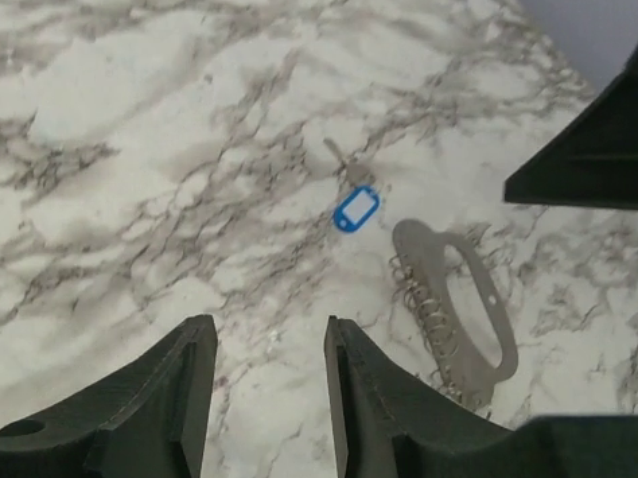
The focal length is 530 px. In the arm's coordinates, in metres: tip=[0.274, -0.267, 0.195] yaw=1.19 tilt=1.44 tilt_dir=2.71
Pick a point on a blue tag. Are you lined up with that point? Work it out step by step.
Blue tag: pixel (353, 212)
Where the gripper would land if lowered vertically: (172, 455)
Offset right in the picture ≈ 0.113 m
Offset up in the picture ≈ 0.183 m
Picture right, in the arm's axes = (cos(yaw), sin(yaw)) = (cos(1.19), sin(1.19)) = (0.372, 0.928)
Picture up, in the arm's axes = (-sin(yaw), cos(yaw)) = (-0.928, 0.372)
Move = offset right × picture right + offset up × picture up = 0.113 × (0.372, 0.928) + 0.183 × (-0.928, 0.372) = (-0.128, 0.173) m
Goal = tip + move = (0.274, -0.267) + (-0.128, 0.173) = (0.146, -0.094) m
Distance to move = √((-0.128)² + 0.173²) = 0.215 m
Lined up (within 0.02 m)? 0.215 ≥ 0.02, so no
